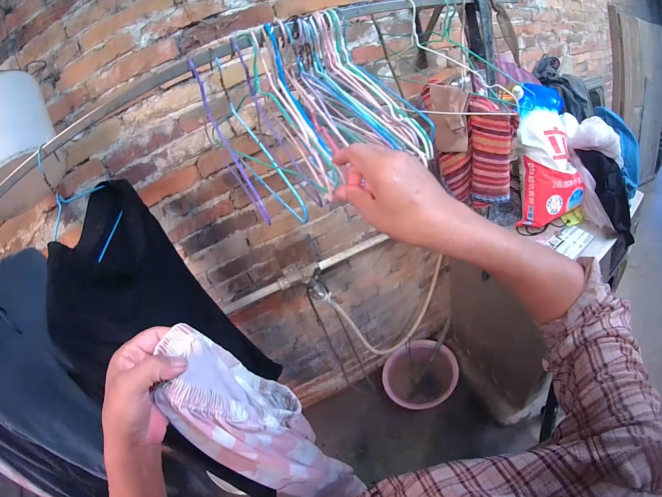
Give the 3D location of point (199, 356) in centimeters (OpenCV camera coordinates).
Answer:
(-11.4, 9.6, 25.0)

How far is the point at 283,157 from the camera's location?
79.1 cm

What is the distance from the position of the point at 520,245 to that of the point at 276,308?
0.912 metres

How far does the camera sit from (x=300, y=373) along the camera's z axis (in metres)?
1.297

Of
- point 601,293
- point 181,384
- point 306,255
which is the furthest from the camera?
point 306,255

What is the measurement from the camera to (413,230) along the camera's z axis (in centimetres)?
27.1

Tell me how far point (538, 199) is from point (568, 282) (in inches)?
24.75

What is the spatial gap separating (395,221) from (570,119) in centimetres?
97.7

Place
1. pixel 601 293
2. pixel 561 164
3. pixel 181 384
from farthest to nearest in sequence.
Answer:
pixel 561 164 > pixel 601 293 > pixel 181 384

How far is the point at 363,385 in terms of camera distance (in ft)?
4.766

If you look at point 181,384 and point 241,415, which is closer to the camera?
point 181,384

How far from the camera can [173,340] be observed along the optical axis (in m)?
0.243

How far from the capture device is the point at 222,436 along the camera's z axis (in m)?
0.248

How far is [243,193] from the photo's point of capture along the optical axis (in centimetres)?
82.9

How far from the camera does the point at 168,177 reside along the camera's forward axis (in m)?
0.716

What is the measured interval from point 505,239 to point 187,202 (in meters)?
0.749

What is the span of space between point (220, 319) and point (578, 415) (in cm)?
80.2

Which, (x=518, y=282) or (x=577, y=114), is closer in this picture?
(x=518, y=282)

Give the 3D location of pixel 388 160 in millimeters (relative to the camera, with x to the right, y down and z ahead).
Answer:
(52, -79, 276)

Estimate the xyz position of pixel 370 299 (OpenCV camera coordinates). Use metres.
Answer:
(0.154, 0.202, 1.239)

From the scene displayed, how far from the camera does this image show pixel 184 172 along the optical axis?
0.729 metres

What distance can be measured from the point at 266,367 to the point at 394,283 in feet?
1.938

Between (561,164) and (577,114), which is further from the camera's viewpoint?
(577,114)
